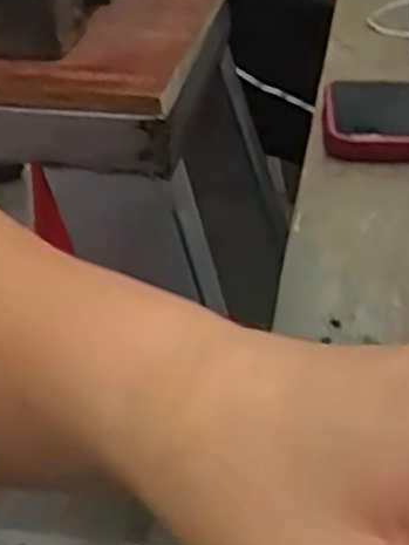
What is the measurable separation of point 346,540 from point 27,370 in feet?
0.346

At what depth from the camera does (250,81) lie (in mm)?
982

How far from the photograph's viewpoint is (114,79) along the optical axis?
0.593m

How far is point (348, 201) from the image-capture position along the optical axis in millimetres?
374

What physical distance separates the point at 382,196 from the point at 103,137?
284 millimetres

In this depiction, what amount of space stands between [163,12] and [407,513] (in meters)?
0.635

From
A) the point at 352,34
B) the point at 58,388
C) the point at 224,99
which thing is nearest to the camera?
the point at 58,388

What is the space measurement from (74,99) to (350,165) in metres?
0.257

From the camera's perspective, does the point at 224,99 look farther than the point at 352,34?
Yes

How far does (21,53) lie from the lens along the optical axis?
2.074 ft

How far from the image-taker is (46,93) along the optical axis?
0.585 metres

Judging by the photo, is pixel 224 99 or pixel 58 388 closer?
pixel 58 388

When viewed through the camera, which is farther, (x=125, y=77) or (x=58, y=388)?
(x=125, y=77)

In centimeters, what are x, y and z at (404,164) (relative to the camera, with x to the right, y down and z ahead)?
(10.6, -5.7, 40.2)

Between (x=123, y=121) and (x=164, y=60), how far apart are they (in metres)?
0.081

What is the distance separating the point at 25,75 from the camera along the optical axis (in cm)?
60.1

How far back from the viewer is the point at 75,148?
0.616 m

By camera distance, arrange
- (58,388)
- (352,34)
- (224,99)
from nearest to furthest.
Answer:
(58,388) < (352,34) < (224,99)

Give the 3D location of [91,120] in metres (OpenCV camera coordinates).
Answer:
(-0.082, -0.113, 0.591)

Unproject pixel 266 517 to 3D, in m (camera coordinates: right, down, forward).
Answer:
(0.011, 0.043, 0.137)

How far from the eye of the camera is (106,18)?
0.685m

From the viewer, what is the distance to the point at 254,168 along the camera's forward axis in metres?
0.886
